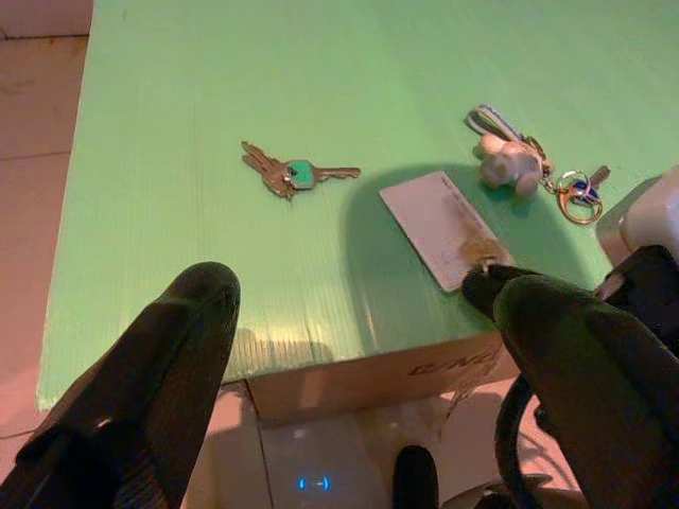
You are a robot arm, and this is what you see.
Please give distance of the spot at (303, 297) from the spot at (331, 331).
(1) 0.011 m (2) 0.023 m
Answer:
2
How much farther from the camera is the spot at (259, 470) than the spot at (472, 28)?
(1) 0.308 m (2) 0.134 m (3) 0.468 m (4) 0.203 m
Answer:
1
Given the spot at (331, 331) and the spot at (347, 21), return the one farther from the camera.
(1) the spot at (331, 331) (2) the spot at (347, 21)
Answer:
2
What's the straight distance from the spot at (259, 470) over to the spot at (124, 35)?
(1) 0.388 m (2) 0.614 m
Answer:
2
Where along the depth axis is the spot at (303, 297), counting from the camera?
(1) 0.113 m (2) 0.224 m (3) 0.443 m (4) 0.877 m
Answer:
2
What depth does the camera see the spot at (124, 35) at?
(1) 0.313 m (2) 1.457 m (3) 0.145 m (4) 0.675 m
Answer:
1
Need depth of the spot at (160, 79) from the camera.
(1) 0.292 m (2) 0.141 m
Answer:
1
